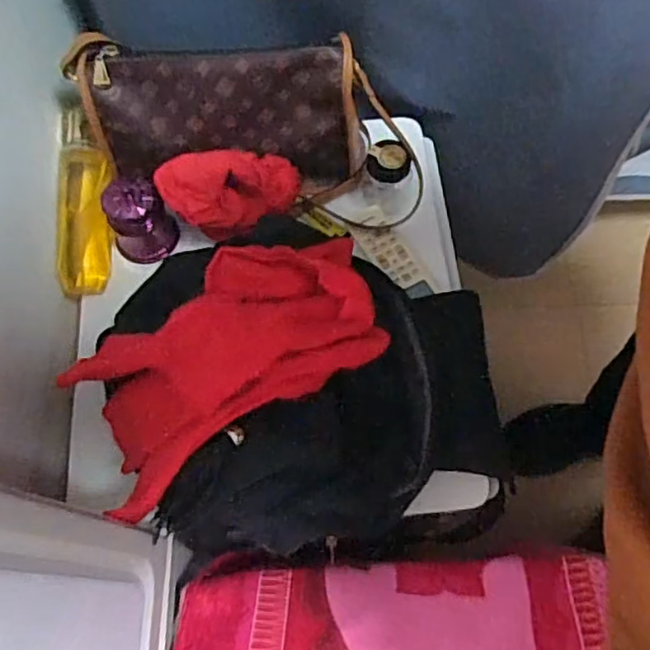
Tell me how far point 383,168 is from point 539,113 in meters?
0.20

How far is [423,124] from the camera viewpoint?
0.77 meters

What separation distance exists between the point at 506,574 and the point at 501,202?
0.49 m

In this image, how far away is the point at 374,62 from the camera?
70.8 centimetres

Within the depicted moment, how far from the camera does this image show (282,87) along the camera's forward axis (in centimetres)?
61.8

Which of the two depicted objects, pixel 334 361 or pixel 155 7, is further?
pixel 155 7

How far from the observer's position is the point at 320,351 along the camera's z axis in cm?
48.1

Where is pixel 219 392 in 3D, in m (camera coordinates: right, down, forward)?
(-0.074, 0.048, 0.452)

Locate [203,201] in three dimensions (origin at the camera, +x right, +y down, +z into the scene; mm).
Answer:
(-119, -121, 624)

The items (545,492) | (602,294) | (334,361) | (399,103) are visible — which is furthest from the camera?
(602,294)

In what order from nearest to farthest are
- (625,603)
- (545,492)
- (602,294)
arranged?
1. (625,603)
2. (545,492)
3. (602,294)

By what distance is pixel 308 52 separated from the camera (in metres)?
0.60

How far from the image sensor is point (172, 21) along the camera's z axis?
677mm

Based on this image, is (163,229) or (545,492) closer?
(163,229)

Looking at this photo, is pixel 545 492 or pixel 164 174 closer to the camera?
pixel 164 174

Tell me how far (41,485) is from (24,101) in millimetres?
419

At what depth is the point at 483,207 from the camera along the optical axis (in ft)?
2.83

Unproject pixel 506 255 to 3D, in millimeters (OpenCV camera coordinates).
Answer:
(272, -104, 953)

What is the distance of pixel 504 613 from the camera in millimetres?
517

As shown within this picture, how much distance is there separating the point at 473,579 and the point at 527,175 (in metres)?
0.50

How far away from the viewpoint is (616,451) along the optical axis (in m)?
0.25

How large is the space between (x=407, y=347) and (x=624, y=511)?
1.245 ft

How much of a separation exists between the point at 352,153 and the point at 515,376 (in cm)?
63.7
